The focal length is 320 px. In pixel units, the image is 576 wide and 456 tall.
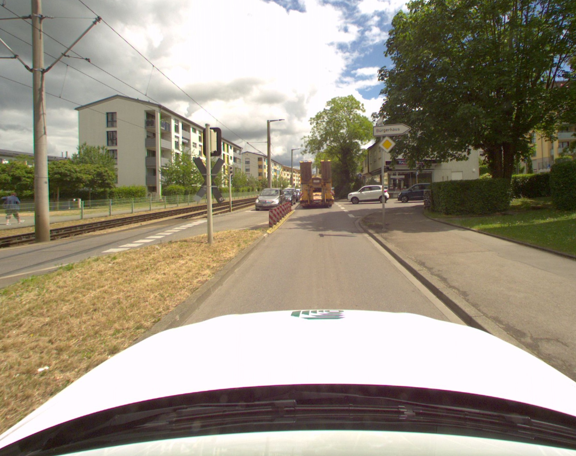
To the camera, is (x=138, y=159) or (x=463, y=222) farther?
(x=138, y=159)

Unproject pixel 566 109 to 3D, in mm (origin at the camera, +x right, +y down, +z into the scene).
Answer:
(11945, -4951, 12456)

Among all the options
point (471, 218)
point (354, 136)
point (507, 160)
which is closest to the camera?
point (471, 218)

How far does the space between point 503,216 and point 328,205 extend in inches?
582

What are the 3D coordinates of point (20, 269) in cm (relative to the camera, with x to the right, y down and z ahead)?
(-507, 74, 678)

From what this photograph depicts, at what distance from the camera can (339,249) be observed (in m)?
7.96

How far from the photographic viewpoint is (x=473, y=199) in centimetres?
1272

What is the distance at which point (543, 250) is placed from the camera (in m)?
6.12

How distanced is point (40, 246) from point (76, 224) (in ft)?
30.0

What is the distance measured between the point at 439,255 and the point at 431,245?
1.07 meters

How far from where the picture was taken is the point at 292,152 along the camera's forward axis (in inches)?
2616

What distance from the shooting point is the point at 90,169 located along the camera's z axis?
3093 centimetres

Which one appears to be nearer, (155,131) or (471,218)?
(471,218)

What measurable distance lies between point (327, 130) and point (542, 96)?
1060 inches

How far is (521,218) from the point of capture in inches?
386

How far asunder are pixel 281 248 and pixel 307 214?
34.4 feet

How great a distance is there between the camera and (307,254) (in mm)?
7573

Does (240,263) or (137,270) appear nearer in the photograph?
(137,270)

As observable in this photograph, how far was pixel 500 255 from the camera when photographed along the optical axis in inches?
240

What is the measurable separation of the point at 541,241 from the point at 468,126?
7.32m

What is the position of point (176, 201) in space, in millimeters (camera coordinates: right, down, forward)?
(-10505, -2629, 31861)

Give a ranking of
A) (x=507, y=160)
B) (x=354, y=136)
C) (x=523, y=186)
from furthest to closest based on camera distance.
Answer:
(x=354, y=136)
(x=523, y=186)
(x=507, y=160)

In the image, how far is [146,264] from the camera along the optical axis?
6.57 meters
